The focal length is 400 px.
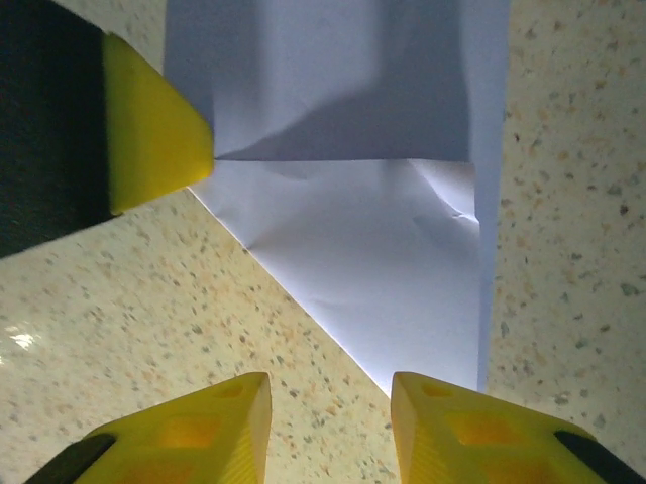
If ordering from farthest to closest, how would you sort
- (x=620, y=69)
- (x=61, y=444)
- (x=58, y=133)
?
(x=61, y=444) → (x=620, y=69) → (x=58, y=133)

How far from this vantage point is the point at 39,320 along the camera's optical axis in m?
0.187

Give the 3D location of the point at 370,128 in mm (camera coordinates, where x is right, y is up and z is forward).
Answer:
(15, 38, 127)

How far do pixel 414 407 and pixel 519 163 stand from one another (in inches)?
3.09

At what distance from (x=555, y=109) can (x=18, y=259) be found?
0.236 metres

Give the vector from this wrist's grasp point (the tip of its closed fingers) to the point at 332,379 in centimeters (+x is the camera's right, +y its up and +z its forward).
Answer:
(0.1, -1.0, 4.0)

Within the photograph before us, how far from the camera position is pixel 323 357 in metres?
0.134

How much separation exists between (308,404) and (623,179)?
4.57 inches

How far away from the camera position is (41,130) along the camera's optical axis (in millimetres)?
67

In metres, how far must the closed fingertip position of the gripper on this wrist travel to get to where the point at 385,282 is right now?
0.044

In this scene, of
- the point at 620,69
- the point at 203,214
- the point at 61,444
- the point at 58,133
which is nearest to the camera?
the point at 58,133

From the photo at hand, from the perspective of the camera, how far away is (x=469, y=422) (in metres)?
0.071

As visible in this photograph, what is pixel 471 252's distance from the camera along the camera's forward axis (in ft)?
0.384

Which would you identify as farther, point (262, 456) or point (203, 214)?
point (203, 214)

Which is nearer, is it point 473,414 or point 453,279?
point 473,414

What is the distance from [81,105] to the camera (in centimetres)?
7.1

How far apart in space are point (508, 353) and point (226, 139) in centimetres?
11.7

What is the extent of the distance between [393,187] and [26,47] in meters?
0.093

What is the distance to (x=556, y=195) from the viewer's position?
0.360ft

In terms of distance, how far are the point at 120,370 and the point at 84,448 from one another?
12.0 centimetres

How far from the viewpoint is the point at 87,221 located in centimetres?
7.3

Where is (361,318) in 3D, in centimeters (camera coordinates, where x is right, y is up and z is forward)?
(1.2, -2.3, 12.9)

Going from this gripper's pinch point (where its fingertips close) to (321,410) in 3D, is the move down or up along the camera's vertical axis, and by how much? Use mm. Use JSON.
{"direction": "down", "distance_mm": 21}

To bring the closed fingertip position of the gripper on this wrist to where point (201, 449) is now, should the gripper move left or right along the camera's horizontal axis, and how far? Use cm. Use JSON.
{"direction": "left", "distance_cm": 2.0}

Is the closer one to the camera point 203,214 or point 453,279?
point 453,279

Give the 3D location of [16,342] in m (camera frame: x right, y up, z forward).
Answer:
(-0.152, -0.048, 0.193)

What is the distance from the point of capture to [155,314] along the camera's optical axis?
0.161m
